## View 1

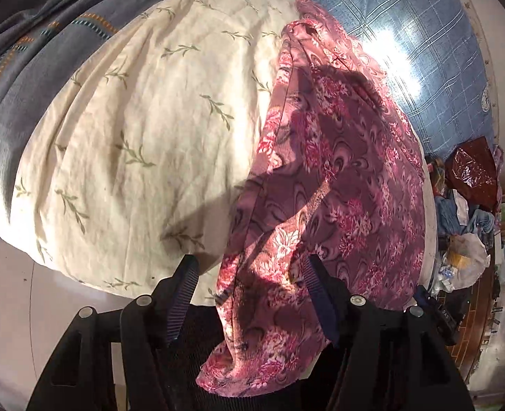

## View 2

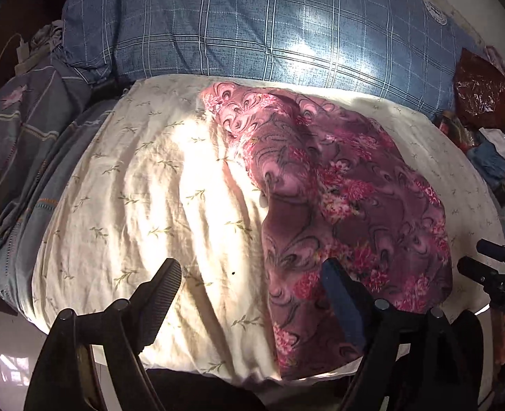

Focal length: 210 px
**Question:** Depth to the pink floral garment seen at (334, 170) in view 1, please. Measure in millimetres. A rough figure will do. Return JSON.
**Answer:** {"result_mm": 165}

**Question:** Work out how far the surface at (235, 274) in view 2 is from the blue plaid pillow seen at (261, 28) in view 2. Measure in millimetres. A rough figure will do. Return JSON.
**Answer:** {"result_mm": 457}

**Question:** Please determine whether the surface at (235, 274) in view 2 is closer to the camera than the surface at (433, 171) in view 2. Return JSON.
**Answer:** {"result": true}

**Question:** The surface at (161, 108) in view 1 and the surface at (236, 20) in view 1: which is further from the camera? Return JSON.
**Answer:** {"result": "surface at (236, 20) in view 1"}

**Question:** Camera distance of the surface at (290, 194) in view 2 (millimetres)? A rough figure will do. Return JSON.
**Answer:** {"result_mm": 121}

